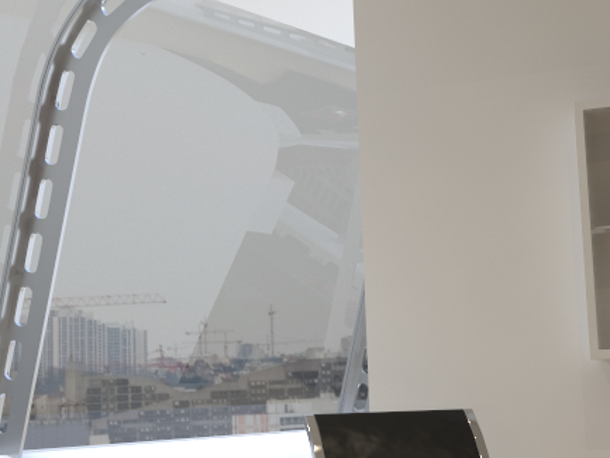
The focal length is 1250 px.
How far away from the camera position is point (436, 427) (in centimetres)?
438

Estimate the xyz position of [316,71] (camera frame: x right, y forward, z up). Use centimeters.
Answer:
(7, 822, 104)

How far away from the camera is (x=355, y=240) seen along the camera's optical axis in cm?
930

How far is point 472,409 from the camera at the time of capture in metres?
4.74

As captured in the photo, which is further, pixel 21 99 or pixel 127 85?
pixel 127 85

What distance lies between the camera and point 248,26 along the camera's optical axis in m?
7.41

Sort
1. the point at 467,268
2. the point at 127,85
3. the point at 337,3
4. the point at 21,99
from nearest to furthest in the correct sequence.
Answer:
the point at 467,268 → the point at 337,3 → the point at 21,99 → the point at 127,85

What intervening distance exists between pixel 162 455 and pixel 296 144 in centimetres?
236

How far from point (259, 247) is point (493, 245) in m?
3.78

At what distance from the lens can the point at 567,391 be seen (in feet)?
15.1

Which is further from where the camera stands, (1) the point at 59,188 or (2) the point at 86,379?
(2) the point at 86,379

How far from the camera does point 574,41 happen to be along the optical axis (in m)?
4.73

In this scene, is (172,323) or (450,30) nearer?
(450,30)

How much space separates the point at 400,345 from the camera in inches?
192

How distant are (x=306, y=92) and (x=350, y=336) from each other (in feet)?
6.86

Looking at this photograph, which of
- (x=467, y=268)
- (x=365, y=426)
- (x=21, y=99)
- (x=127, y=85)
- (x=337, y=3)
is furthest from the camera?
(x=127, y=85)

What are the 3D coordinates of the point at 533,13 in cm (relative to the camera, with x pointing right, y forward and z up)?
(87, 481, 82)

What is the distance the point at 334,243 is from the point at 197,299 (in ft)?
4.75

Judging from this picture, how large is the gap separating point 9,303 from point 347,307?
129 inches

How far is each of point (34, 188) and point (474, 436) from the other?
10.7 ft

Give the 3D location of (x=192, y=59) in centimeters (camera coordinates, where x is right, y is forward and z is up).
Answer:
(-67, 741, 101)

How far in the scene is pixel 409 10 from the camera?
16.4 ft

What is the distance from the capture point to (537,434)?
15.2ft
